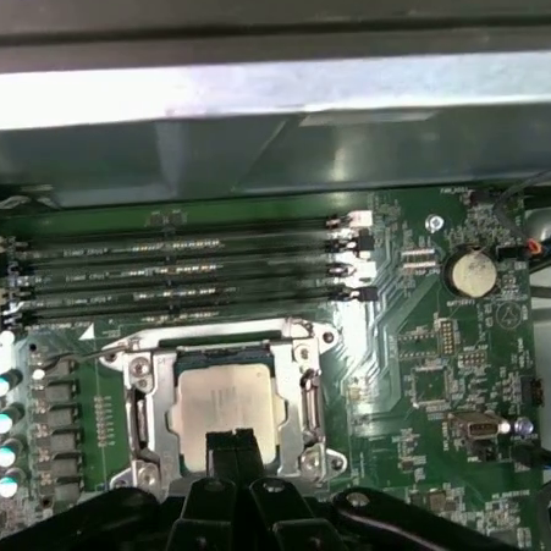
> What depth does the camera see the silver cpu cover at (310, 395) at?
0.206 m
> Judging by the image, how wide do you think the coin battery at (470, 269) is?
0.023 m
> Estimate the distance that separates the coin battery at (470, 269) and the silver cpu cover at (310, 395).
0.089 m
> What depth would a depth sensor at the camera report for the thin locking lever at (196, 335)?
0.206 m
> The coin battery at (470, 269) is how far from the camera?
0.211 m
